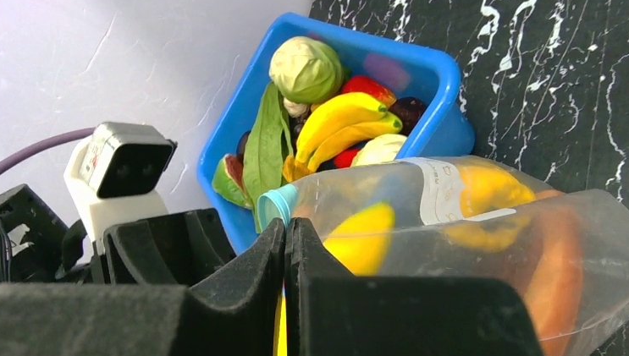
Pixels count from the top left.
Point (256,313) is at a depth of 7.3 cm.
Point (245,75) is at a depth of 60.5 cm.
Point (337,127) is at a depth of 48.3 cm.
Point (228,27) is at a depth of 68.3 cm.
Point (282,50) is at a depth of 48.1 cm.
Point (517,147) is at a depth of 37.8 cm.
